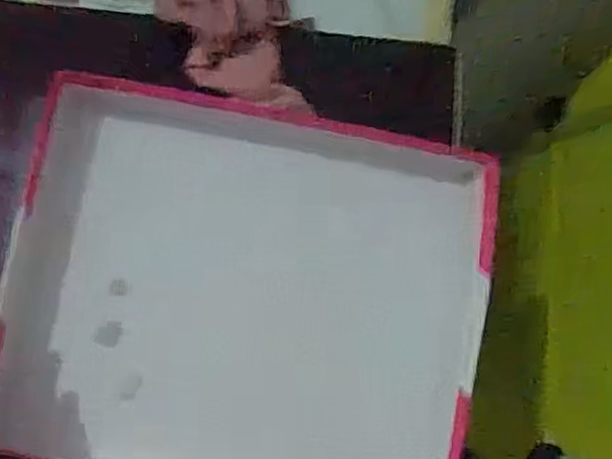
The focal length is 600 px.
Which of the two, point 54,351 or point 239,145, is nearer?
point 54,351

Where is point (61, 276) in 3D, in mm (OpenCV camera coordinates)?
(-170, 32, 396)

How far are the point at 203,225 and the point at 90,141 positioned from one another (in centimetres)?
9.8

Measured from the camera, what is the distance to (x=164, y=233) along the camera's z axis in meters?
0.42

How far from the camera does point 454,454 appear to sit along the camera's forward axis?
0.38m

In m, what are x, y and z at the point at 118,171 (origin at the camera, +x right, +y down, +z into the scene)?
(-0.133, -0.040, 0.412)

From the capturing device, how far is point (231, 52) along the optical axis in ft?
1.41

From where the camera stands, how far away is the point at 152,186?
420 millimetres

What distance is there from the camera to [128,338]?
0.41 meters

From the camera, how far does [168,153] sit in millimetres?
422

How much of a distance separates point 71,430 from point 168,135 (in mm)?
213

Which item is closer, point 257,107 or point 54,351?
point 54,351

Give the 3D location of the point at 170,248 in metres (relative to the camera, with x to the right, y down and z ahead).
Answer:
(-0.100, 0.014, 0.426)

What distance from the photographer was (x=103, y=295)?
40.4 centimetres

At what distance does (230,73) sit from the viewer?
435 mm

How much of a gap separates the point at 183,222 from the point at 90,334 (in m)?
0.10

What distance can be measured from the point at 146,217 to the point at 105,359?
0.342 ft

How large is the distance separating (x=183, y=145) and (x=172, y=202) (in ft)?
0.13

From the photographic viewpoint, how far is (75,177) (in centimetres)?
40.5

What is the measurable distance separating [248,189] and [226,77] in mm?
80
